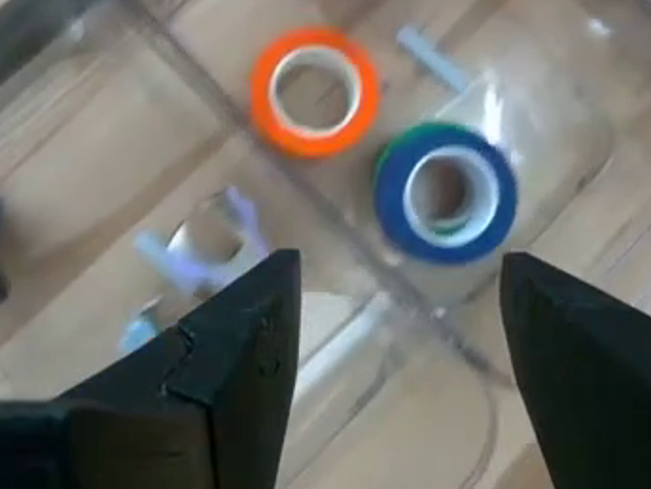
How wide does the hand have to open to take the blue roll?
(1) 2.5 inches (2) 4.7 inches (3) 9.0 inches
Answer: 1
